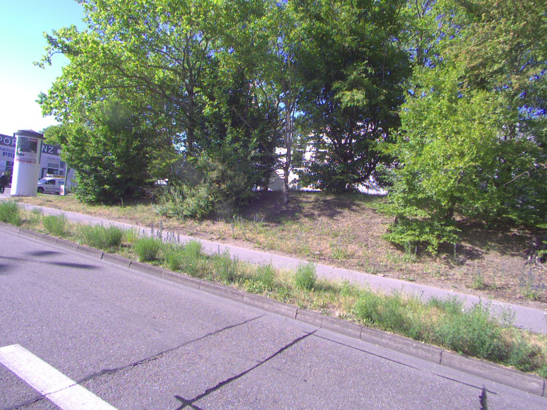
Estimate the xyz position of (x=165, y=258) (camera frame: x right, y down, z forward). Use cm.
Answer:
(-225, 107, 694)

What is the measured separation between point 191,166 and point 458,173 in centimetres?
999

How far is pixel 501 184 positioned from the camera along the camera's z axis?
393 inches

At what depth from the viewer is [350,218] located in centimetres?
1261

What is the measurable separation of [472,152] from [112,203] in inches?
619

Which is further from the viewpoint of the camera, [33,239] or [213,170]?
[213,170]

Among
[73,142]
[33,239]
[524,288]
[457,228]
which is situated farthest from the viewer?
[73,142]

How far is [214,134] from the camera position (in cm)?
1669

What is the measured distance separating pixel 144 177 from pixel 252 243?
8240 mm

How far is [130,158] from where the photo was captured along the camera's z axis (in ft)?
54.1

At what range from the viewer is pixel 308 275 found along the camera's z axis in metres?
6.21

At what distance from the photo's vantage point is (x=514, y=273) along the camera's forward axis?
8.60 m

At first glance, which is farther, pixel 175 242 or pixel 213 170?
pixel 213 170

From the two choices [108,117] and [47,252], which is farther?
[108,117]

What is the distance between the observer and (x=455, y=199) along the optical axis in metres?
10.6

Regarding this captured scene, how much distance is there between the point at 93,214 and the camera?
15.1 meters

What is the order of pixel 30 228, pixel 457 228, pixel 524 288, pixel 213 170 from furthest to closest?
pixel 213 170 → pixel 457 228 → pixel 30 228 → pixel 524 288

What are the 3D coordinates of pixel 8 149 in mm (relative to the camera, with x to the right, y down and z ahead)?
(-37681, -7621, 46983)

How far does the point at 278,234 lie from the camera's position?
39.1ft

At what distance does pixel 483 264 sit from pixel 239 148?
1083 cm

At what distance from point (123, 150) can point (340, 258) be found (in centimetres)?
1142

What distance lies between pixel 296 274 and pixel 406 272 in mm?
3474

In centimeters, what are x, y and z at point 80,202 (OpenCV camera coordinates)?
(-1037, -12, 1780)
